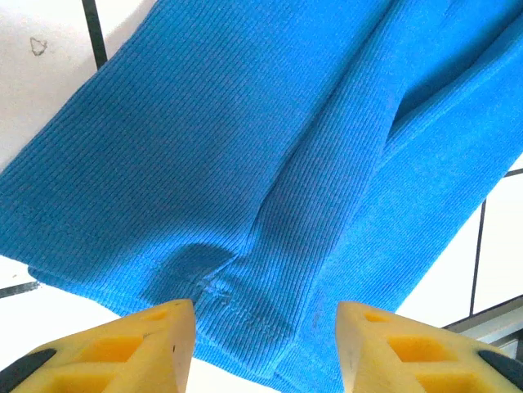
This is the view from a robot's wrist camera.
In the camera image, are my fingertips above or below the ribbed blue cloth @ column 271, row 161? below
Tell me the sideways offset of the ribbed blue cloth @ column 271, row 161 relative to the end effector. 0.003 meters to the right
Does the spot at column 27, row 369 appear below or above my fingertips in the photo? below
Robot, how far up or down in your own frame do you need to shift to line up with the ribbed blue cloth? 0.027 meters up
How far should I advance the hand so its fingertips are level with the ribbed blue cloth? ~0.055 meters
